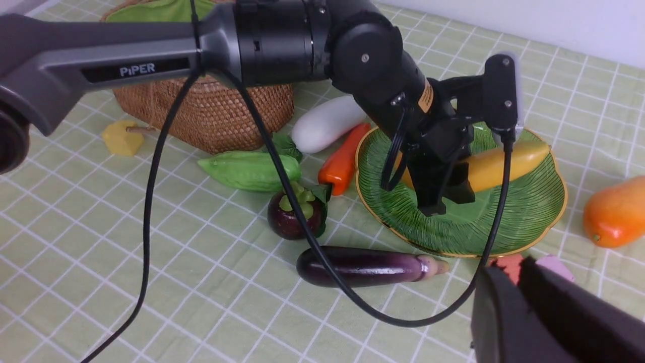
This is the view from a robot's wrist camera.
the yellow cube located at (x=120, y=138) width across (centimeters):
4.7
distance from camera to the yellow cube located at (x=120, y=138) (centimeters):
61.9
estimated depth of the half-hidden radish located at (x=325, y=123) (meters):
0.608
